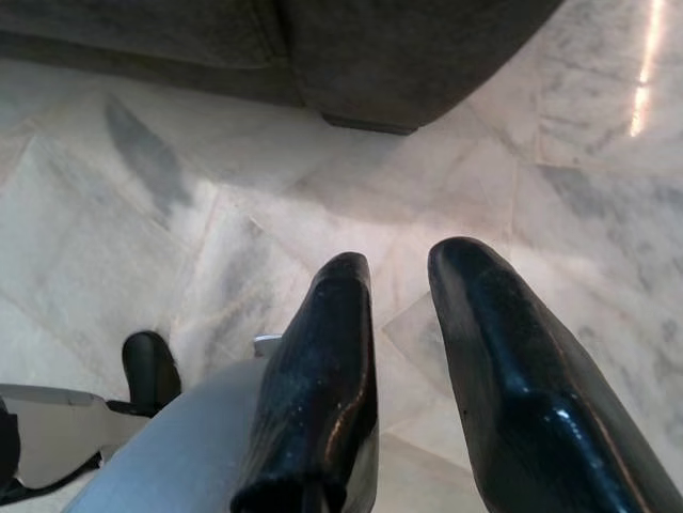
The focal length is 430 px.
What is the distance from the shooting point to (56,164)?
666mm

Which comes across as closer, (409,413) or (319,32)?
(319,32)

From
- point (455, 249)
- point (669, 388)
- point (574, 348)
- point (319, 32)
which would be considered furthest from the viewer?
point (669, 388)

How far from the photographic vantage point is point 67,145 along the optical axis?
26.31 inches

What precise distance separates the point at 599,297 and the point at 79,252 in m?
0.793

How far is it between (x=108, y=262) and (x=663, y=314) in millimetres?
842

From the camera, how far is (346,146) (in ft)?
2.151

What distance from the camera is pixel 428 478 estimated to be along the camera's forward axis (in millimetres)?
624

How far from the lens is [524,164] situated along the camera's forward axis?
649 millimetres

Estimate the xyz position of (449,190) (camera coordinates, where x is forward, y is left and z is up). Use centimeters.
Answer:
(64.9, -16.6, 8.9)

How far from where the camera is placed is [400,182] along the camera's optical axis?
25.64 inches

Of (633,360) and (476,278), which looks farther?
(633,360)

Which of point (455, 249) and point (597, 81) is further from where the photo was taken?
point (597, 81)

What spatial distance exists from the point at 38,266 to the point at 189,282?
23.6 centimetres

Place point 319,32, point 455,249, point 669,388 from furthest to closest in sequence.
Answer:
point 669,388 > point 319,32 > point 455,249

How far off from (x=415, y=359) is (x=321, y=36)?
46.8cm

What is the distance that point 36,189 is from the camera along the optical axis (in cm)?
66.4

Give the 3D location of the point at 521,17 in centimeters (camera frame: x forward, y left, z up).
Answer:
(26.3, -11.2, 14.3)

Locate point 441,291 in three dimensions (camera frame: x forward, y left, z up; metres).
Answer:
(0.088, -0.021, -0.009)

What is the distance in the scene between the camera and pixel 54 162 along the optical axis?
0.667 meters

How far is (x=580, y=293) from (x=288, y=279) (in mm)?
439

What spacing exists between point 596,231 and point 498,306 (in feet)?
2.240

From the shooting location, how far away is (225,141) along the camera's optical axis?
660mm
